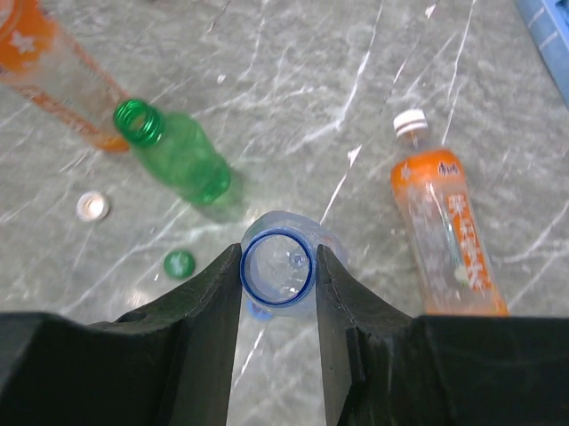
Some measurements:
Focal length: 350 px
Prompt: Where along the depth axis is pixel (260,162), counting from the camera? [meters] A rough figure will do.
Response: 0.38 meters

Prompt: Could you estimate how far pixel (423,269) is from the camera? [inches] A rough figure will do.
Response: 12 inches

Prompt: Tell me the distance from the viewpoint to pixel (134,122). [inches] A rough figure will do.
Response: 9 inches

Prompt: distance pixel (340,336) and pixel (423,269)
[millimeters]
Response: 262 millimeters

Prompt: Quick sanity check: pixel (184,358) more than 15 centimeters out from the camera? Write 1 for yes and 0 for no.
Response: 0

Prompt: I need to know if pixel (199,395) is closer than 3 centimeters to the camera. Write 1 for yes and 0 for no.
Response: 0

